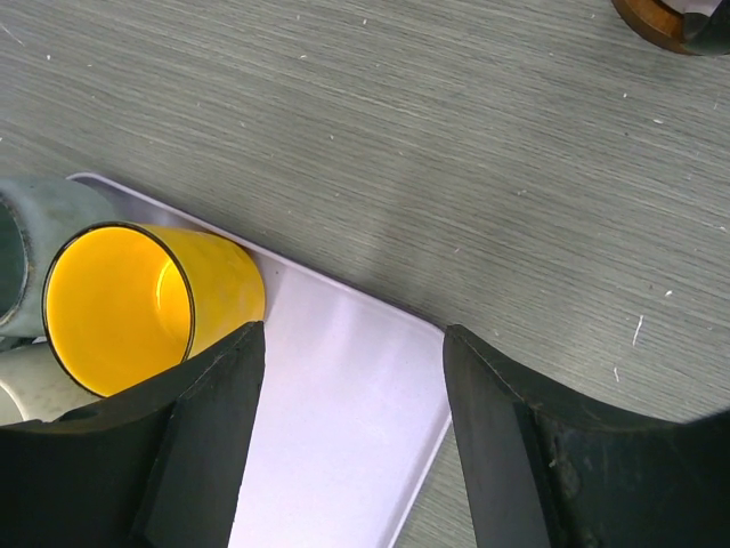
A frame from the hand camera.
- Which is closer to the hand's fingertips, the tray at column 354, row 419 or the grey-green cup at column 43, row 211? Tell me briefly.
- It would be the tray.
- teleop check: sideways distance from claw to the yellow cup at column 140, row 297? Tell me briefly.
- It comes to 130 millimeters left.
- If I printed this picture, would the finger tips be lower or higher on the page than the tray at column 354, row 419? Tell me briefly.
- In the picture, the finger tips appear higher than the tray at column 354, row 419.
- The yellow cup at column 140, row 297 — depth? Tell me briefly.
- Somewhere near 269 millimeters.
